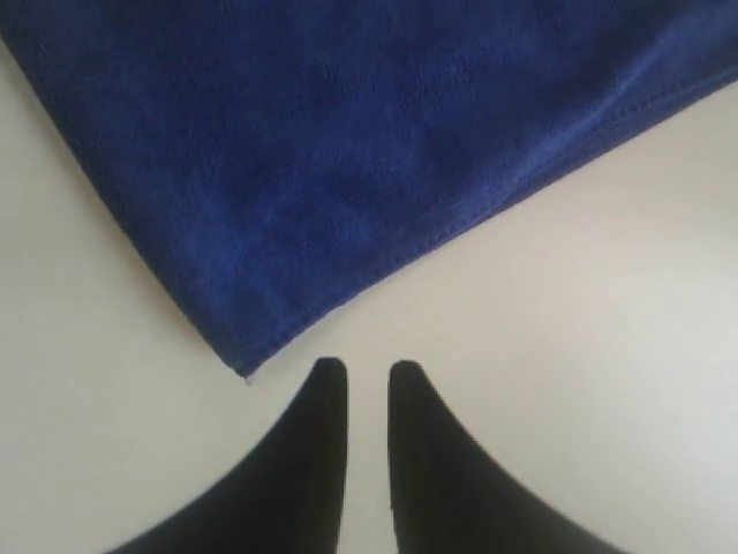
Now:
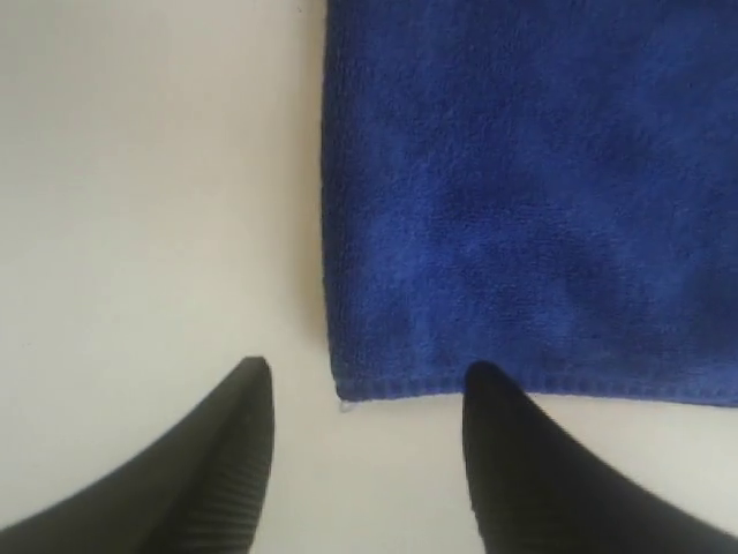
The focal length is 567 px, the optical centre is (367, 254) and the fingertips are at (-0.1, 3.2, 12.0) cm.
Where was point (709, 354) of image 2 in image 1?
[458, 190]
